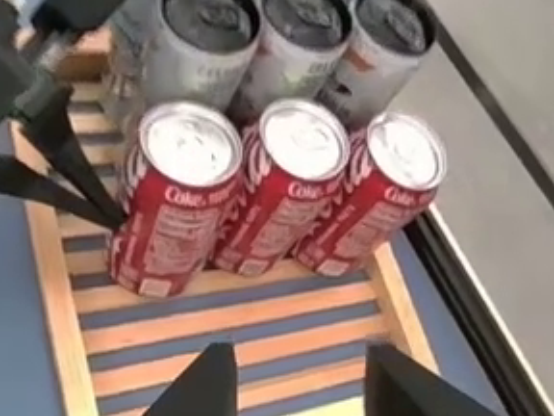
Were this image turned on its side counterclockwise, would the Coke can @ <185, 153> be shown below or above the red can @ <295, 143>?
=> below
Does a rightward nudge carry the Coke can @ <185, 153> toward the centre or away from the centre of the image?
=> toward the centre
